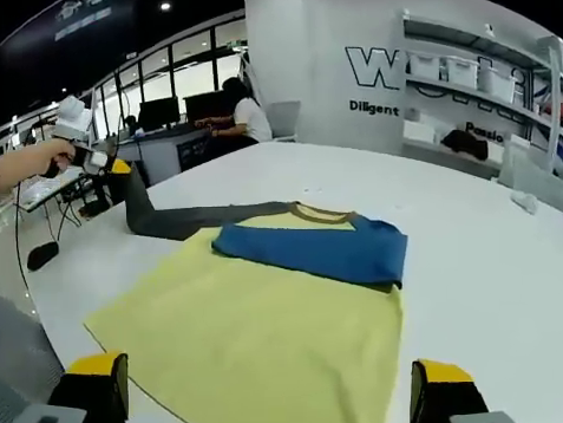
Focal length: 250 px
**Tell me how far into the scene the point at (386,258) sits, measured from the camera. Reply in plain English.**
The point at (386,258) appears at a camera distance of 34.1 centimetres.

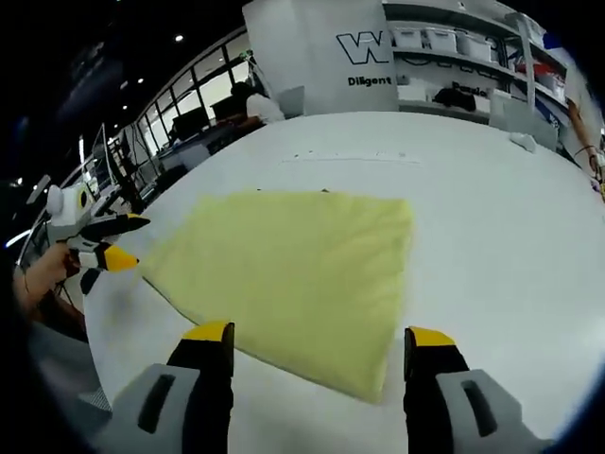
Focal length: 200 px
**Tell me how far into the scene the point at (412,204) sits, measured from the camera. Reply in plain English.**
The point at (412,204) appears at a camera distance of 22.5 centimetres.

